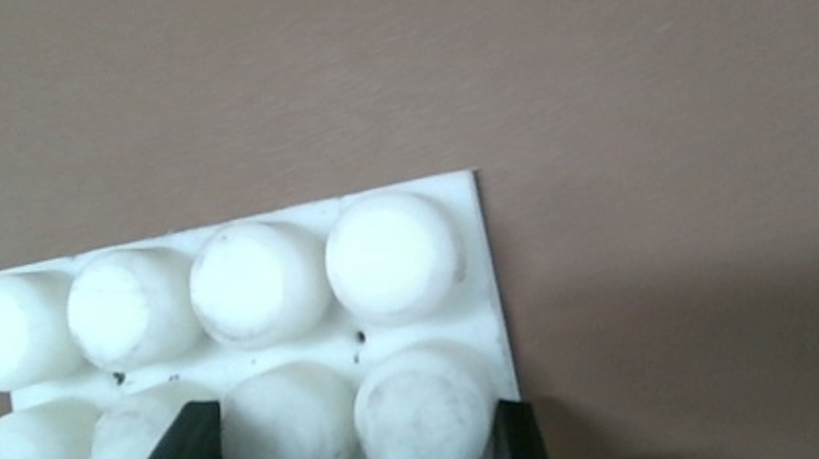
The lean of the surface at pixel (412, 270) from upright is 77°.
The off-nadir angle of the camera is 16°.
